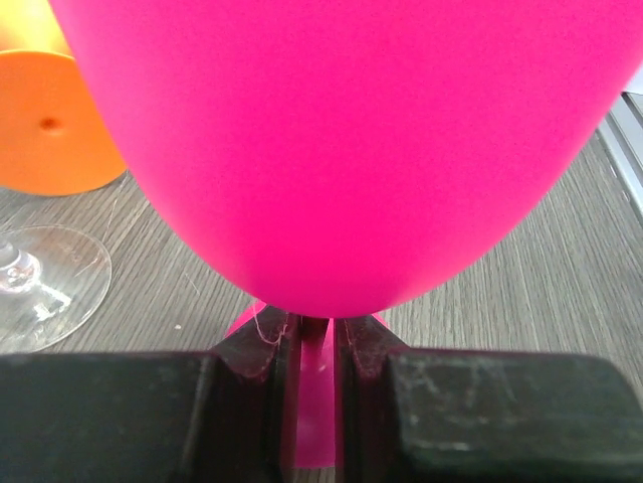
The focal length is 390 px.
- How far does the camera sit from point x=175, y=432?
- 3.1 centimetres from the camera.
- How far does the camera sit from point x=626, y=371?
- 17.7 centimetres from the camera.
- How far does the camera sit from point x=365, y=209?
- 6.1 centimetres from the camera.
